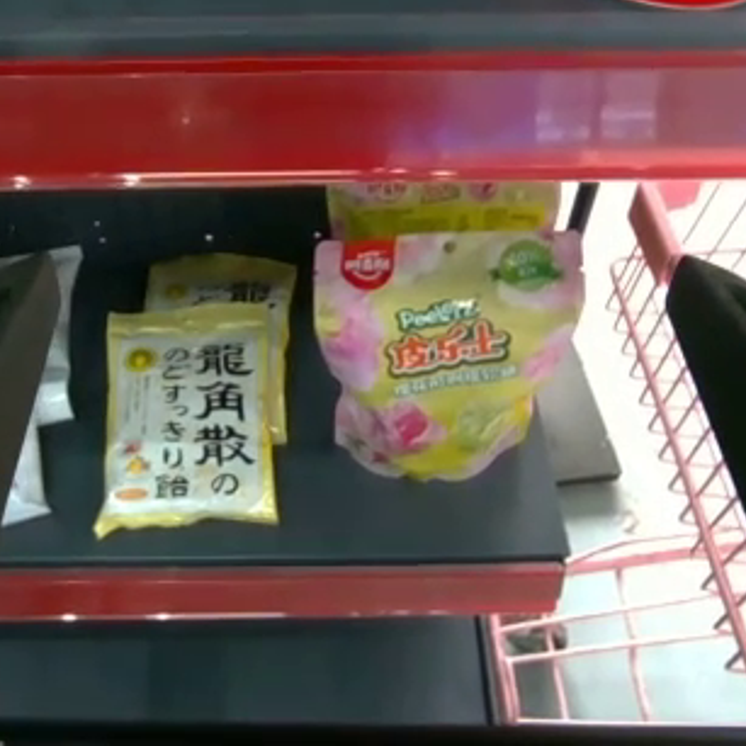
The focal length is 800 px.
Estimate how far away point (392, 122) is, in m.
0.253
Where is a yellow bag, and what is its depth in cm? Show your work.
Location: (190, 455)
Opposite edges: (108, 422), (263, 415)
Size in pixels = sqrt((263 - 108)^2 + (422 - 415)^2) = 155 px
Physical size ≈ 12.4 cm
Depth = focal length * physical size / size in pixels = 800 * 12.4 / 155 = 64.0 cm
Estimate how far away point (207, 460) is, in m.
0.618
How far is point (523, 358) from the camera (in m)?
0.548
